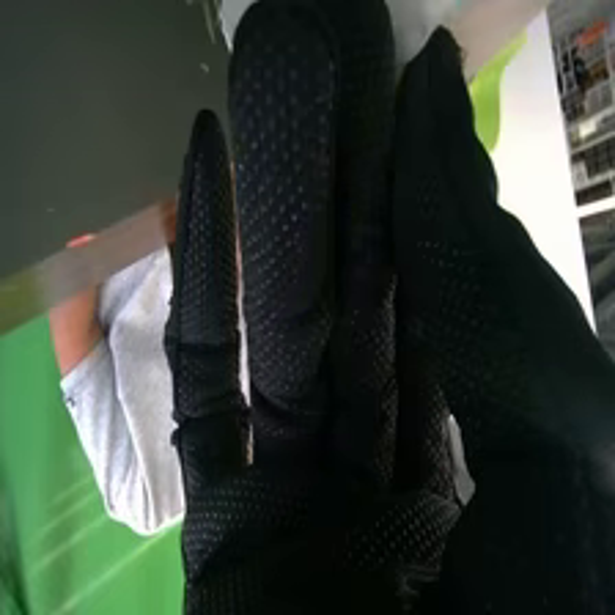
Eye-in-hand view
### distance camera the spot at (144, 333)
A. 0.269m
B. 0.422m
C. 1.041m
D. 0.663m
D

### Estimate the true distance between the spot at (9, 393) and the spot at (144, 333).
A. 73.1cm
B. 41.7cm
A

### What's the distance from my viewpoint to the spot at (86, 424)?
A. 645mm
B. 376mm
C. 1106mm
A

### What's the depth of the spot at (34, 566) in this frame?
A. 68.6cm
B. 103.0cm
B

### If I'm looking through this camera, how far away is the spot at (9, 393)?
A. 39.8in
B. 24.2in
A

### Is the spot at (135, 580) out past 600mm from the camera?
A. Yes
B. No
A

